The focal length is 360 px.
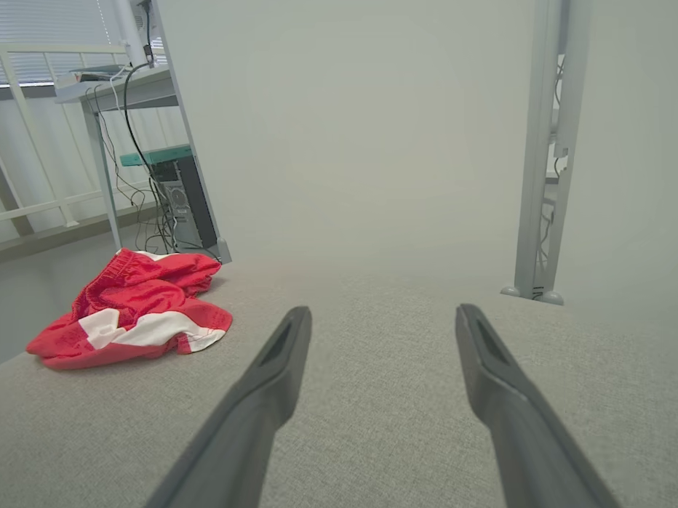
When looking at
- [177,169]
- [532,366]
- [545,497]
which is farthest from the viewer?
[177,169]

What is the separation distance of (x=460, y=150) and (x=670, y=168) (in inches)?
12.49

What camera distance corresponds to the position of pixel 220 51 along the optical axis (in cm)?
93.5

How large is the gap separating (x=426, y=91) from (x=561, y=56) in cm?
21.8

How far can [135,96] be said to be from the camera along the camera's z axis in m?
1.332

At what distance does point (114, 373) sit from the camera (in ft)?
1.175

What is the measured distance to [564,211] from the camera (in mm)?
576

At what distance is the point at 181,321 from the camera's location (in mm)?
368

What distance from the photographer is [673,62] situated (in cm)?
43.1

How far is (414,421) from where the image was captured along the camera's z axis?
9.32 inches

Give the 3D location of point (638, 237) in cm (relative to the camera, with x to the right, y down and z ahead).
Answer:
(47.0, -2.9, 51.3)

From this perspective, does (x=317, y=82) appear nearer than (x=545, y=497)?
No

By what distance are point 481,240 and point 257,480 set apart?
0.678 m

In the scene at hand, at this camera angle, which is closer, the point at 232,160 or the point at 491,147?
the point at 491,147

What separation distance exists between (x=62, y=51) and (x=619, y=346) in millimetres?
2803

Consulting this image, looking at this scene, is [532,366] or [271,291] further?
[271,291]

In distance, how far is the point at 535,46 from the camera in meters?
0.525

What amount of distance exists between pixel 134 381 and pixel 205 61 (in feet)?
2.913

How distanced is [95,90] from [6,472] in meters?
1.481

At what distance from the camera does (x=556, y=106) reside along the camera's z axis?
0.541 m

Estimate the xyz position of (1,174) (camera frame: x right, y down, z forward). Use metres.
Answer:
(-1.718, -0.402, 1.992)

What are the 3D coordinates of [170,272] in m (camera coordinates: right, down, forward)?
(-0.220, 0.025, 0.498)

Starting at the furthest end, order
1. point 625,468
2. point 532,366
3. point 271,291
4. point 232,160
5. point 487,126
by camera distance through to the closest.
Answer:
point 232,160
point 487,126
point 271,291
point 532,366
point 625,468
